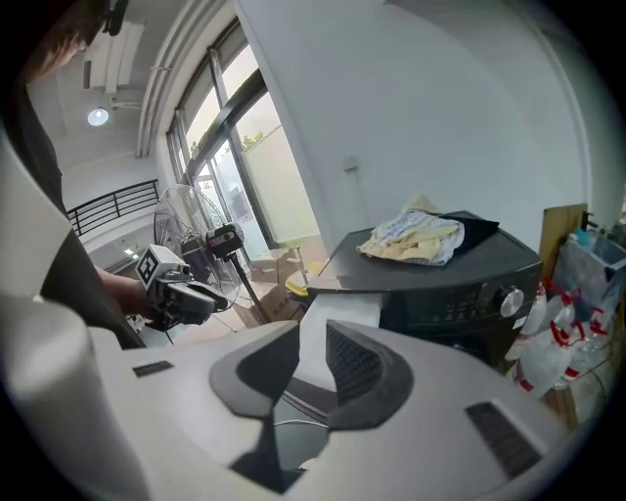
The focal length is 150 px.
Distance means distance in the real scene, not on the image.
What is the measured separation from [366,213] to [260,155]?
1445mm

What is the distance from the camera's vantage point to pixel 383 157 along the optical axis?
76.0 centimetres

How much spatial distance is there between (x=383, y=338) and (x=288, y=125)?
1.329m

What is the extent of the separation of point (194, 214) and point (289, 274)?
3112 mm

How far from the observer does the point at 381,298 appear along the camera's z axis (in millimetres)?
292

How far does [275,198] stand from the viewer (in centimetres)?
170.9

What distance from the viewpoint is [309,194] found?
1.087 meters

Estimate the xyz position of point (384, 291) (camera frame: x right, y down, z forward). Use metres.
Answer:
(0.153, 0.090, 0.284)

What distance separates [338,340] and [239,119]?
2432 mm

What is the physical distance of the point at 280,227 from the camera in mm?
1877

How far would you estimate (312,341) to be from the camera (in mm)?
279

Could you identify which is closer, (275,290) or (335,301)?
(335,301)

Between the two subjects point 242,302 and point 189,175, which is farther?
point 189,175

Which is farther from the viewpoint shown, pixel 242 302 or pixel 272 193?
pixel 272 193

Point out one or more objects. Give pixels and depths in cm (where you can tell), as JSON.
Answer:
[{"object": "drawer", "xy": [337, 311], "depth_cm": 33.4}, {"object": "control knob", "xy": [509, 303]}]

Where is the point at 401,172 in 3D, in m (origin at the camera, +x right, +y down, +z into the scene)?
(0.538, -0.455, 0.749)

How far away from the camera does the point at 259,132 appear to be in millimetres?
1421

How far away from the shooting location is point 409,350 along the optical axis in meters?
0.056
